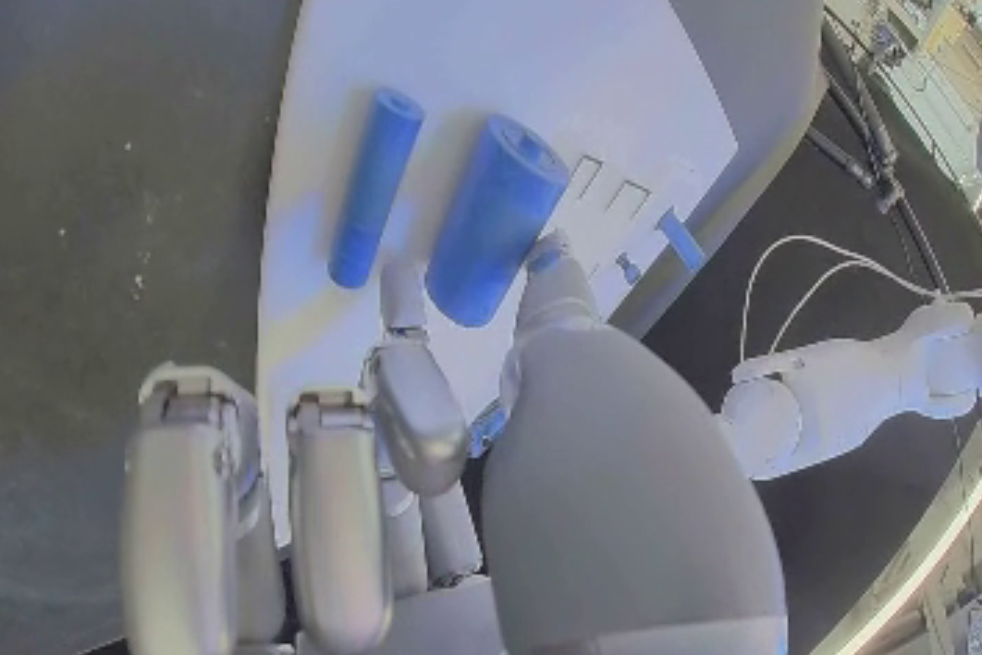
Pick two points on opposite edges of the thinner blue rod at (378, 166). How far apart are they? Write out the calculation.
True size: about 4.9 cm
Opposite edges: (339, 285), (401, 98)
Apparent size = sqrt((401 - 339)^2 + (285 - 98)^2) = 197 px
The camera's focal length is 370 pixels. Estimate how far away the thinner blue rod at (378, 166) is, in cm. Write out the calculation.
Depth = focal length * true size / apparent size = 370 * 4.9 / 197 = 9.2 cm
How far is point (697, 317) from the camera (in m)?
0.744
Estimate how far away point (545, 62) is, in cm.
11.5
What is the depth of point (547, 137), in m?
0.143
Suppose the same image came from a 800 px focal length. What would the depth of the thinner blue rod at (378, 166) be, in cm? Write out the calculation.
Depth = focal length * true size / apparent size = 800 * 4.9 / 197 = 19.9 cm
